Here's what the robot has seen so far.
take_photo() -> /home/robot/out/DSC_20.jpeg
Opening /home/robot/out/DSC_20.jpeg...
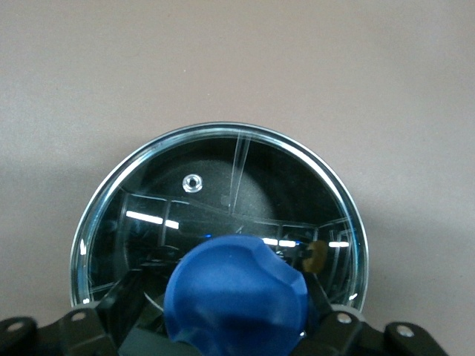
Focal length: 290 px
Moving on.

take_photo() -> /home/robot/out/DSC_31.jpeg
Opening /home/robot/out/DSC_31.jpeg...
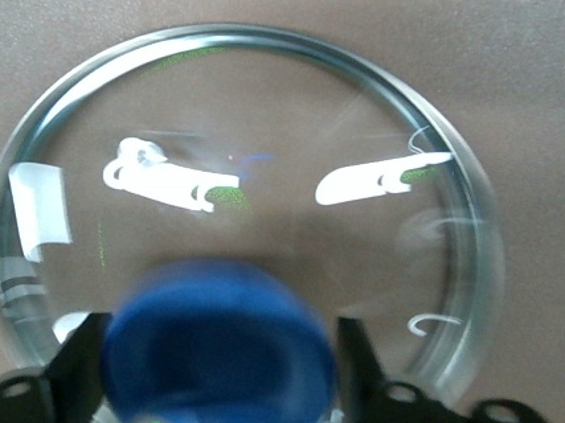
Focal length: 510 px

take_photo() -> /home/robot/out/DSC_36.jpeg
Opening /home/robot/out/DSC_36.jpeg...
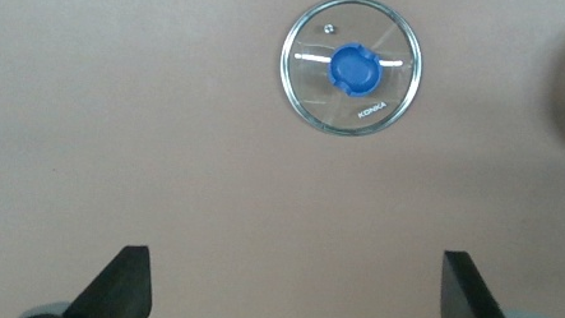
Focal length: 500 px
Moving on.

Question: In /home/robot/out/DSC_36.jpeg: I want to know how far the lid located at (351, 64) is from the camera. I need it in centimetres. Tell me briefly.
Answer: Looks like 55.0 cm.

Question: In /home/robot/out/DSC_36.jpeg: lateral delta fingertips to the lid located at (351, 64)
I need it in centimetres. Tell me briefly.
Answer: Should be 3.6 cm to the right.

